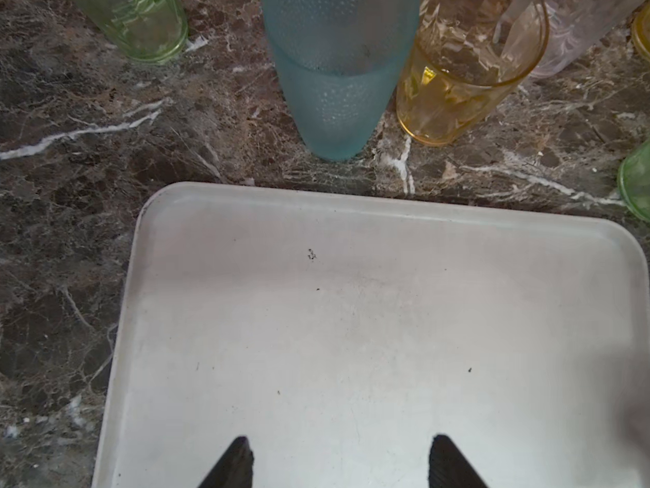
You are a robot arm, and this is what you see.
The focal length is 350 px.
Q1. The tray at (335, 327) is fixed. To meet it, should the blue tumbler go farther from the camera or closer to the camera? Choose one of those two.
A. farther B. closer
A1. A

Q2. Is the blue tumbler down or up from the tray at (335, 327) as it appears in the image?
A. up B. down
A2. A

